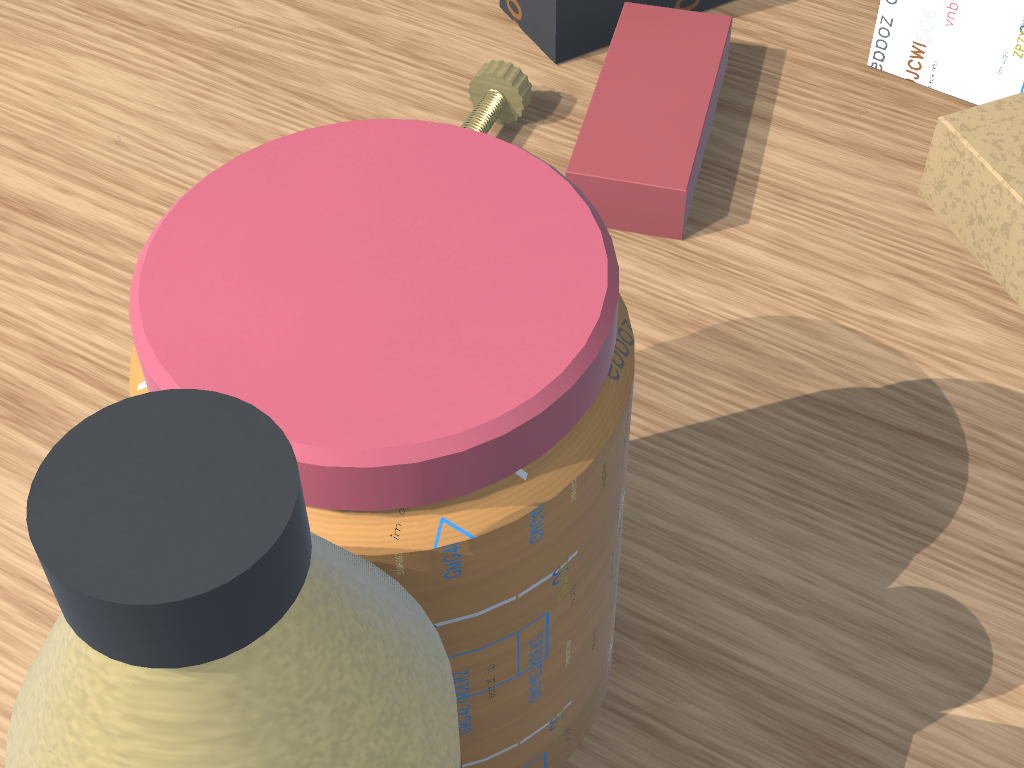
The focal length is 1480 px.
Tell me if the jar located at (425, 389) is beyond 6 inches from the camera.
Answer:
yes
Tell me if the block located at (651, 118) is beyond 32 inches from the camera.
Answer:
no
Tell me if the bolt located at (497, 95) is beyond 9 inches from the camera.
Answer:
yes
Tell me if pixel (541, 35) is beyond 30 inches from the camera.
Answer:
no
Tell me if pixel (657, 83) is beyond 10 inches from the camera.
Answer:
yes
